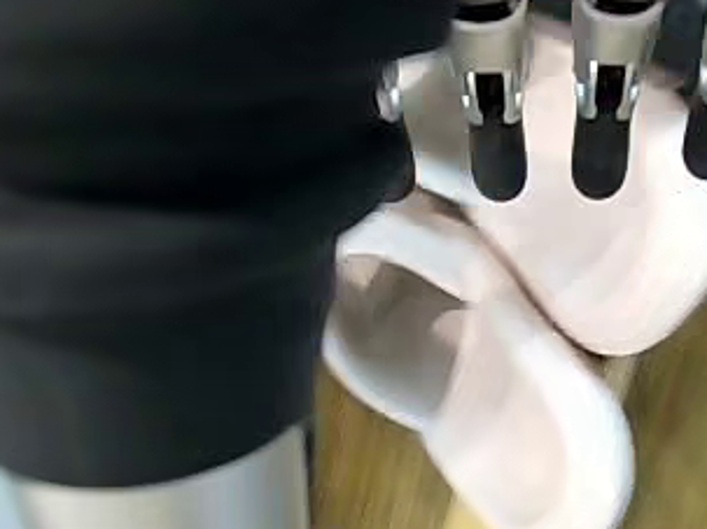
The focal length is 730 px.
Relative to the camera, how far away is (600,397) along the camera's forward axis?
25.2 centimetres

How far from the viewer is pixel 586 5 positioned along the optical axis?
0.430 ft

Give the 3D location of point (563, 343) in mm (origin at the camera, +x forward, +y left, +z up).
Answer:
(273, -81, -30)

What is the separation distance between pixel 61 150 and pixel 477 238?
10.88 inches

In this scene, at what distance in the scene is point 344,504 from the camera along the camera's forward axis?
44.4 cm

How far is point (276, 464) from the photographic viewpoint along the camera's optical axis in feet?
0.206

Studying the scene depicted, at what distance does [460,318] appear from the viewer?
320 millimetres

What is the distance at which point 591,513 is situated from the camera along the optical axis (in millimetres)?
240

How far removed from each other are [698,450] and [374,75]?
432mm

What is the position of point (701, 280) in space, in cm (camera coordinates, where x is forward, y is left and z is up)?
(22.3, -11.2, -0.5)

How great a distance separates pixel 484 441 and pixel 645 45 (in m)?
0.197

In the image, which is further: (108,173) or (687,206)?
(687,206)

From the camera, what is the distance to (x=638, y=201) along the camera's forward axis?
247 mm

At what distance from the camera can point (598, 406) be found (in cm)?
25.0

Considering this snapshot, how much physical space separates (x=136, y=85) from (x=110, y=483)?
29 mm

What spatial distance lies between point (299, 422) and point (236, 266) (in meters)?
0.018

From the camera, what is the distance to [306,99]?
0.055m

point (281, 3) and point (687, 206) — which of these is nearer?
point (281, 3)

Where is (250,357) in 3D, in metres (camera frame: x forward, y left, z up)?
(0.057, 0.008, -0.007)

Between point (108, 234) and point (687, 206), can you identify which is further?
point (687, 206)
